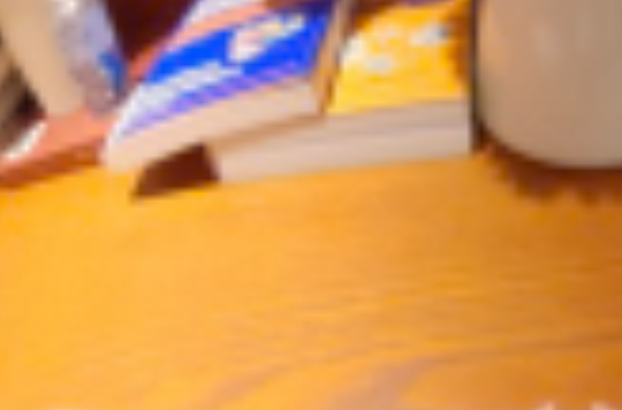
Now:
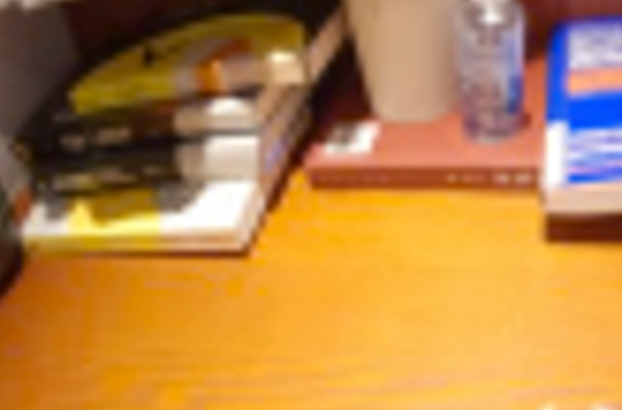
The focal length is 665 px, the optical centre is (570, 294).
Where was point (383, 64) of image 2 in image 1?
[33, 71]
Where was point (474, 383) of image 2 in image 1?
[42, 341]
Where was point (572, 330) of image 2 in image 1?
[118, 281]
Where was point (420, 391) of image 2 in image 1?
[11, 352]
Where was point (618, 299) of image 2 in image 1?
[162, 245]
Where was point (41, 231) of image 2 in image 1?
out of view
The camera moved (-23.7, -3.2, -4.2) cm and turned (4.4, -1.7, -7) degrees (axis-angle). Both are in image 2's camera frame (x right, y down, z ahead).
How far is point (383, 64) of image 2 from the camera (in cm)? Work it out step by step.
Match in image 1: (33, 71)
Lens distortion: too large to triangulate
Depth ≈ 39.7 cm
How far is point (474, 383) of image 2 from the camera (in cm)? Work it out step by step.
Match in image 1: (42, 341)
Lens distortion: too large to triangulate
Depth ≈ 32.6 cm
